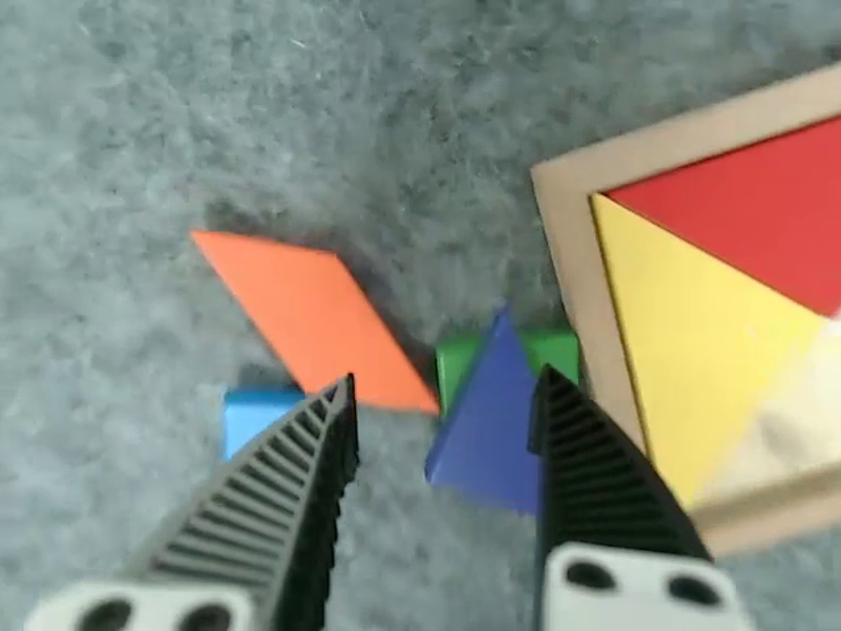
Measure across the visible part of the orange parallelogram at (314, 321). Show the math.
Actual size ≈ 2.7 cm
Endpoints: (275, 351), (360, 289)
Size in the image = √((360 − 275)² + (351 − 289)²) = 105 px
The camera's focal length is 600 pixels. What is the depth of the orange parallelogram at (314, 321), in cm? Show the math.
Depth = focal length × actual size ÷ size in the image = 600 × 2.7 ÷ 105 = 15.4 cm
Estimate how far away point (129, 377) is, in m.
0.155
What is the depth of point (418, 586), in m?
0.179
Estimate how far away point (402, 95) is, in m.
0.139
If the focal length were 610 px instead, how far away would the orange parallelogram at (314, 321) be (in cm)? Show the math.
Depth = focal length × actual size ÷ size in the image = 610 × 2.7 ÷ 105 = 15.7 cm
